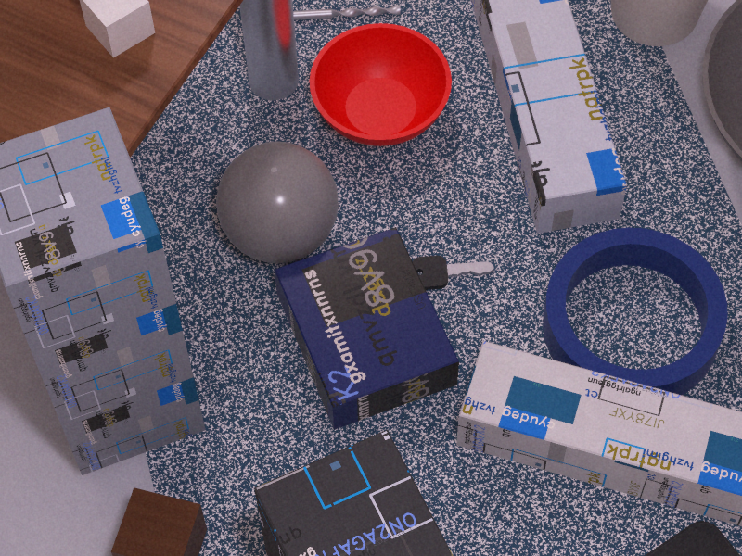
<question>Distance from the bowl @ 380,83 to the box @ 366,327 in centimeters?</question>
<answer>17.7 cm</answer>
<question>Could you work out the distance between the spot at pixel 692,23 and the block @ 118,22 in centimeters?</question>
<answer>36.6 cm</answer>
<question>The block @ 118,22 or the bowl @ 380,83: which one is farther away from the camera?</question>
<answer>The bowl</answer>
